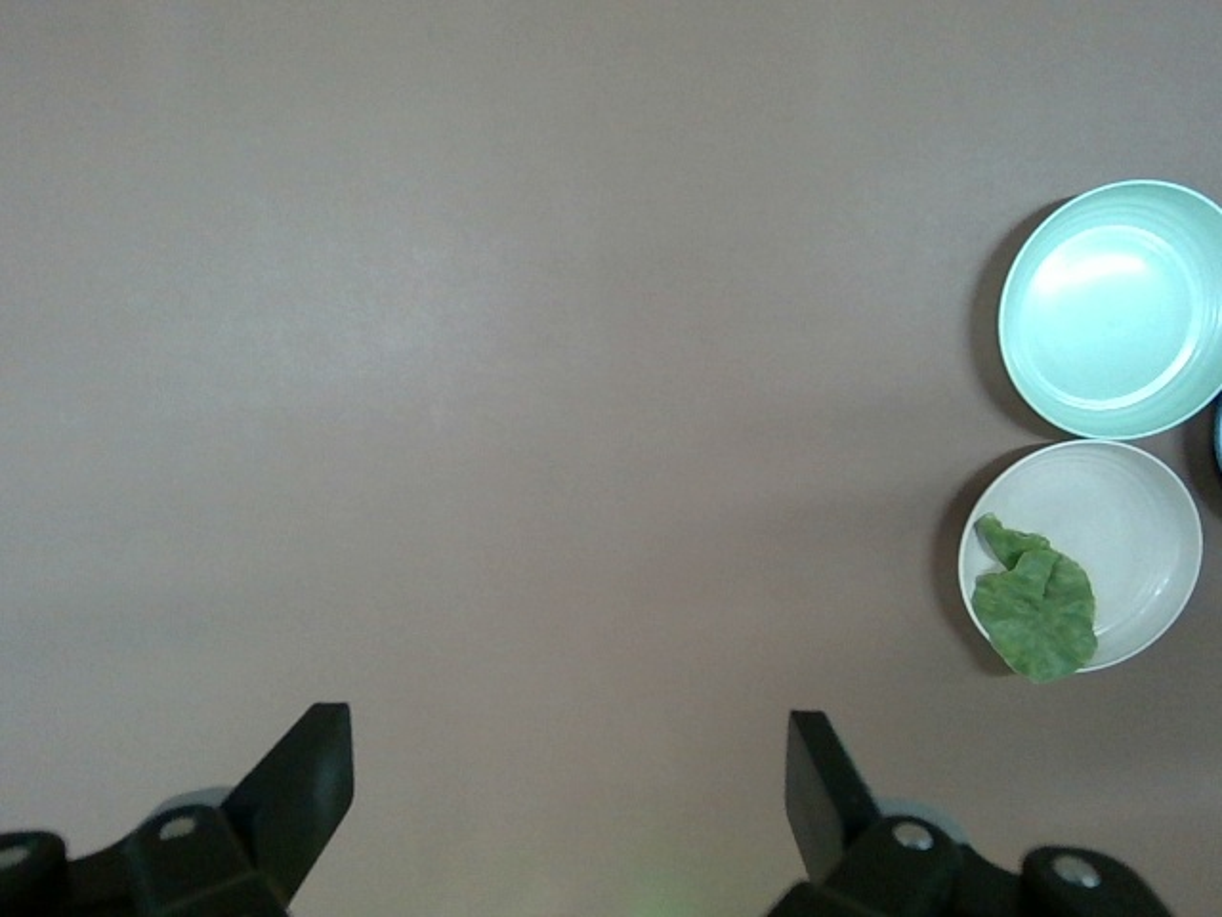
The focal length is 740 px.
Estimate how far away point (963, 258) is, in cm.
58.8
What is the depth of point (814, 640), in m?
0.642
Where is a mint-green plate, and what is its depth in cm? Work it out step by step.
Pixel: (1110, 323)
Endpoints: (1110, 186), (1110, 438)
Size in pixels = 438 - 186 = 252 px
Real size ≈ 19.4 cm
Distance from the camera = focal length * real size / size in pixels = 740 * 19.4 / 252 = 57.0 cm
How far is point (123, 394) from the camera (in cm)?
61.5
